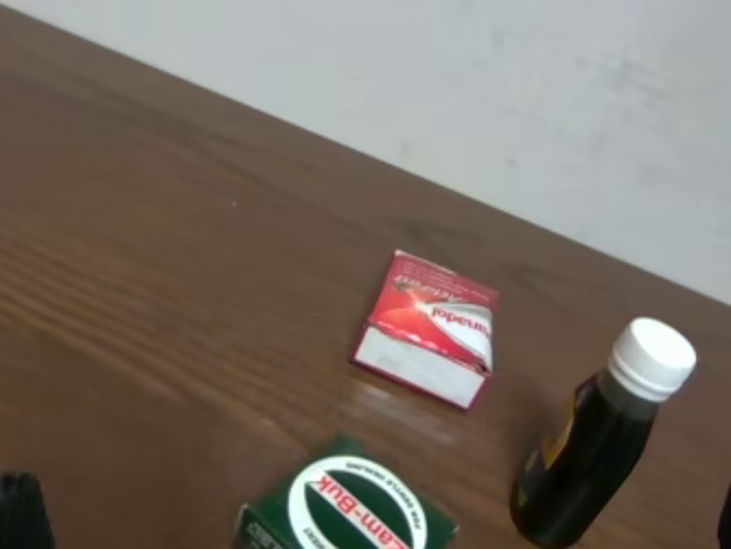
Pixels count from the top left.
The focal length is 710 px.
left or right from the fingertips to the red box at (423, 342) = right
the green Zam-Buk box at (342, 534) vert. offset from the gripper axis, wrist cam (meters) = down by 0.133
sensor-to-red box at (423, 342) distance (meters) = 0.366
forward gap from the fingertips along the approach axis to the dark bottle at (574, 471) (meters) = 0.159
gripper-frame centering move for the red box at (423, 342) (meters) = right by 0.027; down by 0.130
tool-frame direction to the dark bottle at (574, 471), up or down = down
